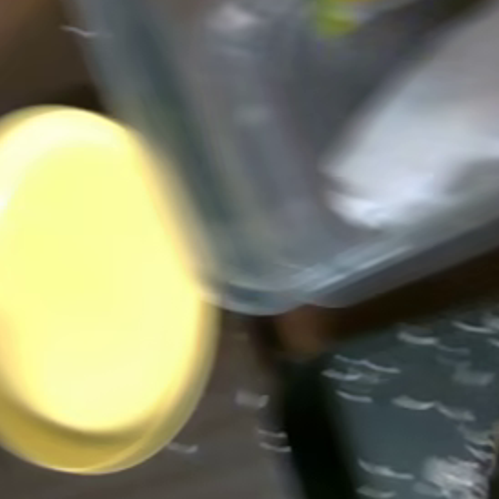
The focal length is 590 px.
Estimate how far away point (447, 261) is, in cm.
21.9
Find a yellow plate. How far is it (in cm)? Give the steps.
Position in the image: (73, 314)
Opposite edges: (0, 119), (126, 466)
Span in pixels = sqrt((126 - 0)^2 + (466 - 119)^2) = 369 px
True span ≈ 19.7 cm
Distance from the camera = focal length * true span / span in pixels = 590 * 19.7 / 369 = 31.5 cm
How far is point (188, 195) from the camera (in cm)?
26.4
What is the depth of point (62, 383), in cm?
33.1
